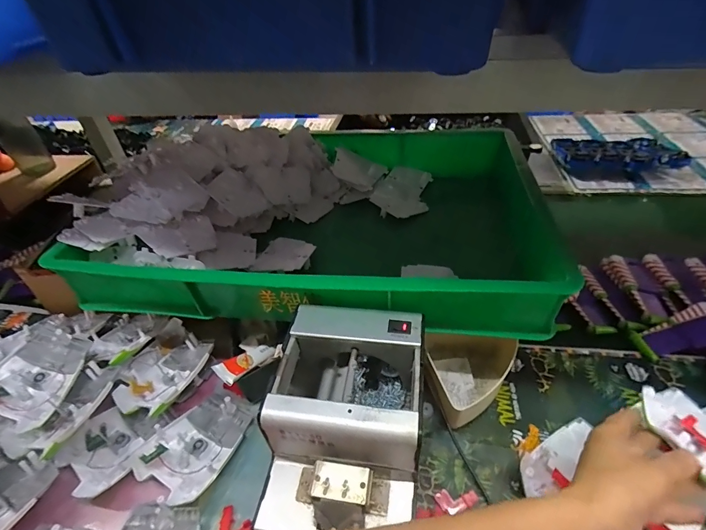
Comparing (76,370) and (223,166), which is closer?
(76,370)

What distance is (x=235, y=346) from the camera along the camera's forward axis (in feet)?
1.540

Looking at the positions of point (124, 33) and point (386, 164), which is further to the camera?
point (386, 164)

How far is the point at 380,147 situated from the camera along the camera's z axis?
2.019ft

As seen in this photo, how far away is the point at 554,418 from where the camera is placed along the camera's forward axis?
16.25 inches

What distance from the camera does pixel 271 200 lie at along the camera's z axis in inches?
20.69

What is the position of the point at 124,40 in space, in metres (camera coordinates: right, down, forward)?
(-0.133, -0.130, 0.215)

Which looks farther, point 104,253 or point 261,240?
point 261,240

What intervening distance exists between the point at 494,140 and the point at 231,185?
1.304 ft

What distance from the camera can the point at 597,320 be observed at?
0.530m

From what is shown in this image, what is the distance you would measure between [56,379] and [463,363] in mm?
483

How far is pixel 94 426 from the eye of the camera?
0.426 meters

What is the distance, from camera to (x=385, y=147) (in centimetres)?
61.7

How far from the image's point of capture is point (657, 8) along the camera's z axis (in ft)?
0.591

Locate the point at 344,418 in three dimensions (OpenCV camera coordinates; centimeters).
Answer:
(-0.6, 11.6, 28.1)

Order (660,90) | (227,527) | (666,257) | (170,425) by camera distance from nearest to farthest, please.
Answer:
(660,90) → (227,527) → (170,425) → (666,257)

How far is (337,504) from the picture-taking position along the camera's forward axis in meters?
0.278

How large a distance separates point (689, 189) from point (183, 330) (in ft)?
3.095

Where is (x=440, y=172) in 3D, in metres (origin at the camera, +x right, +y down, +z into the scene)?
(0.143, -0.151, 0.610)

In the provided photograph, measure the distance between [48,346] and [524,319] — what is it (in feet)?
1.752

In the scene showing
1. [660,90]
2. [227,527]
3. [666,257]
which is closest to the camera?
[660,90]

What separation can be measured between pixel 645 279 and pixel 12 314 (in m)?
0.971

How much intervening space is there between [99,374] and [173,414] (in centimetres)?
10.2
